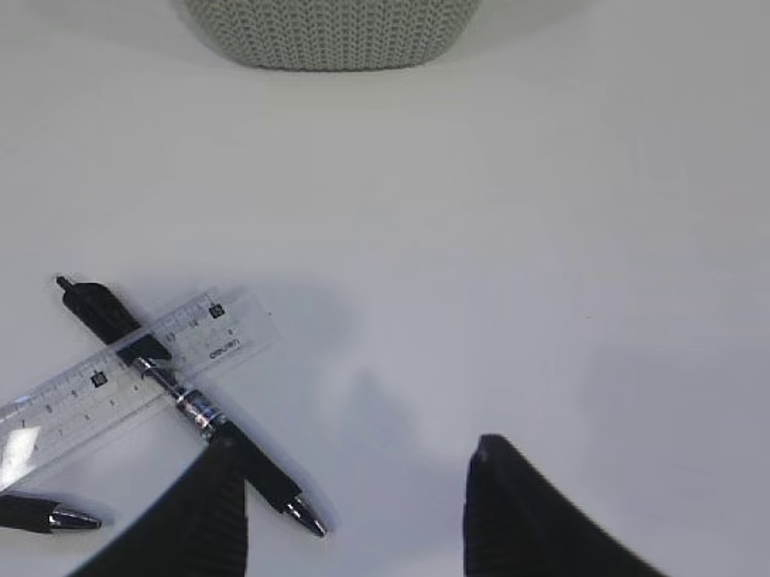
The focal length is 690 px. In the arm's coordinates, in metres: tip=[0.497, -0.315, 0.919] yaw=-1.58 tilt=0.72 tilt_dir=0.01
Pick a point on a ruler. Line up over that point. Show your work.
Ruler: pixel (216, 328)
Going straight down, the gripper lands at: (352, 490)
Error right in the picture: about -0.053 m
Error up in the picture: about 0.063 m
Picture right, in the arm's axes = (cos(yaw), sin(yaw)) = (cos(-1.58), sin(-1.58)) = (-0.009, -1.000)
Picture up, in the arm's axes = (-sin(yaw), cos(yaw)) = (1.000, -0.009)
Move = error right * picture right + error up * picture up = -0.053 * (-0.009, -1.000) + 0.063 * (1.000, -0.009) = (0.063, 0.052) m
New position = tip + move = (0.497, -0.315) + (0.063, 0.052) = (0.560, -0.263) m
Length of the move = sqrt(0.063^2 + 0.052^2) = 0.082 m
Lined up before moving (within 0.02 m)? 0.082 >= 0.02, so no
